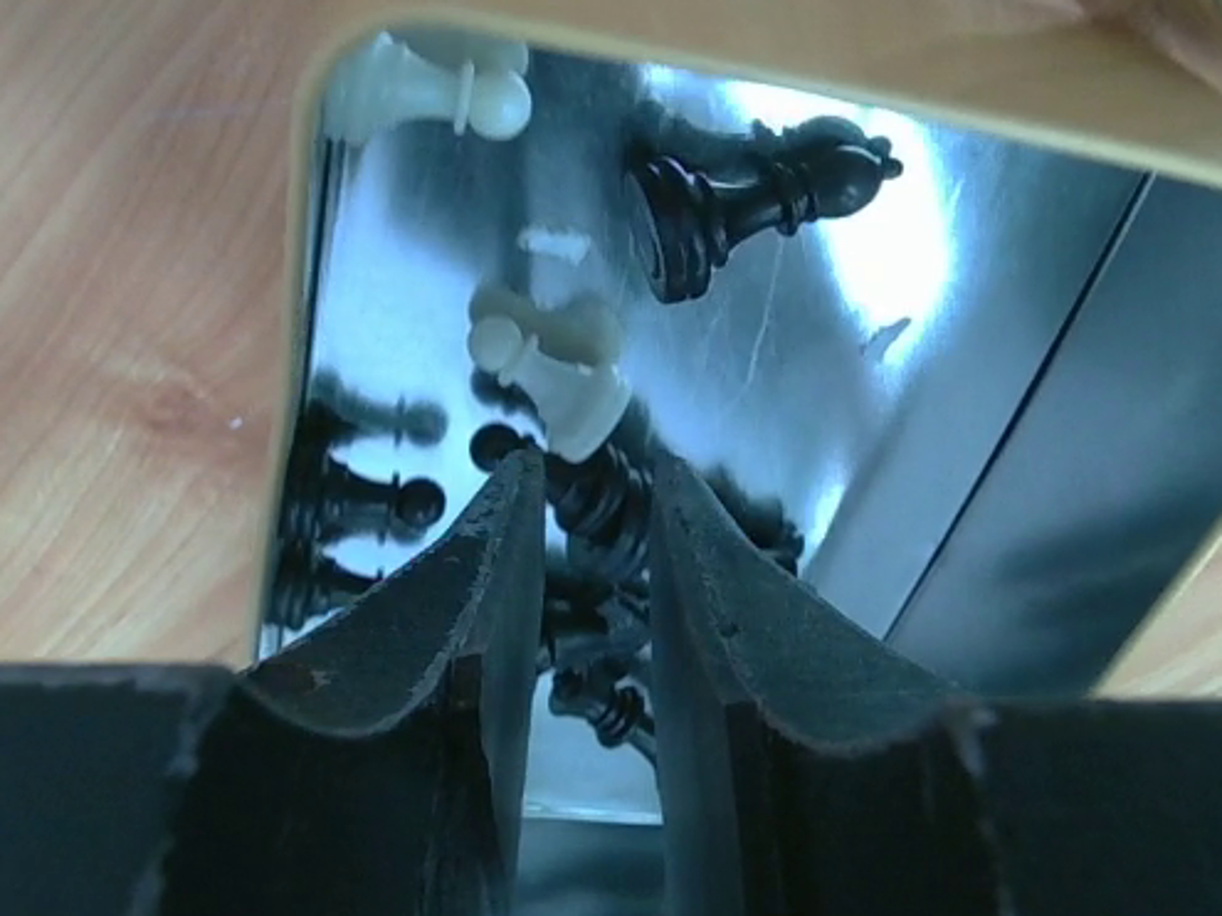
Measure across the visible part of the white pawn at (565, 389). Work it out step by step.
Actual size ≈ 2.4 cm
Opposite edges: (502, 316), (607, 438)
Size in the image = √((607 - 502)² + (438 - 316)²) = 161 px
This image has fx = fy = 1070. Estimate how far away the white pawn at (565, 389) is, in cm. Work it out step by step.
Distance from the camera = focal length × actual size / size in the image = 1070 × 2.4 / 161 = 16.0 cm
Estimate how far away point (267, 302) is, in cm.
15.9
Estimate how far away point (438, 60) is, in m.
0.12
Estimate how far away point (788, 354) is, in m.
0.17
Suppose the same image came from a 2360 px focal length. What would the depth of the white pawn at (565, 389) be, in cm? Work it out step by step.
Distance from the camera = focal length × actual size / size in the image = 2360 × 2.4 / 161 = 35.2 cm
